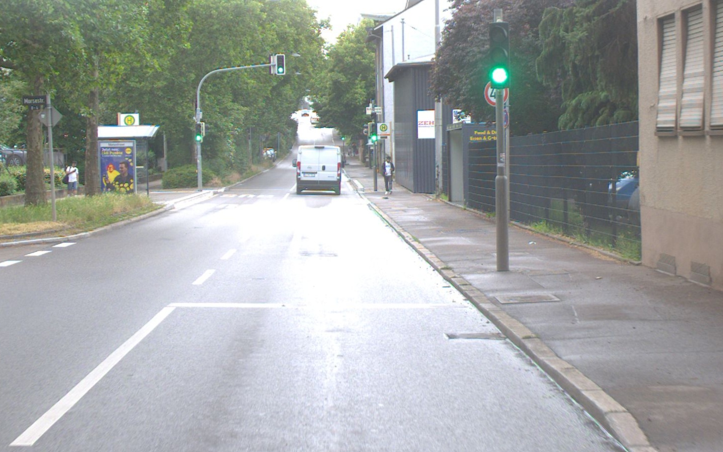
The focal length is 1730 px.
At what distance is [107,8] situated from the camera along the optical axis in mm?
37819

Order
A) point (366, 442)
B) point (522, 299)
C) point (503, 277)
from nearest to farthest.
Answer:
point (366, 442) → point (522, 299) → point (503, 277)

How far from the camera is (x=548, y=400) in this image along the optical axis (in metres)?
11.4

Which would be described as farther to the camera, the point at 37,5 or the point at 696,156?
the point at 37,5

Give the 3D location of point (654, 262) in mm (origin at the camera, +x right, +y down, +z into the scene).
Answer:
(3835, 471, 22750)

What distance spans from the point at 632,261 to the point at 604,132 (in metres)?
4.40

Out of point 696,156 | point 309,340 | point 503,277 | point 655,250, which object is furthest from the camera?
point 655,250

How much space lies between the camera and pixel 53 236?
33731mm

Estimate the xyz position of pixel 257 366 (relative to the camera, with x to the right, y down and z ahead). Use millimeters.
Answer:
(-793, 1061, 13195)

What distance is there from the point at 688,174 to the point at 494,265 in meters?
4.31

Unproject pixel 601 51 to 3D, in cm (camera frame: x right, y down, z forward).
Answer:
(353, -255, 2543)

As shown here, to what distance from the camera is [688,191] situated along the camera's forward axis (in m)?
20.5

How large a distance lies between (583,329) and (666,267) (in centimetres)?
720

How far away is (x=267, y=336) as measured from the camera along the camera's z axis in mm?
15446

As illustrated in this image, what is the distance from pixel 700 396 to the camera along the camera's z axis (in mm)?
10774

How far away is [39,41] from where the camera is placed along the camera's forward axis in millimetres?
39797

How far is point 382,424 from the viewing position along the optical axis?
10.4m

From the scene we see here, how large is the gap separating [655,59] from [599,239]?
19.7 feet

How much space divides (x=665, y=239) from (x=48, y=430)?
13591mm

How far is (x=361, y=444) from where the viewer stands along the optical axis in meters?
9.50

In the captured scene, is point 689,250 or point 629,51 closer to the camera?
point 689,250

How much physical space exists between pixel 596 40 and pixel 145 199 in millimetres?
26575

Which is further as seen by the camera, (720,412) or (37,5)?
(37,5)
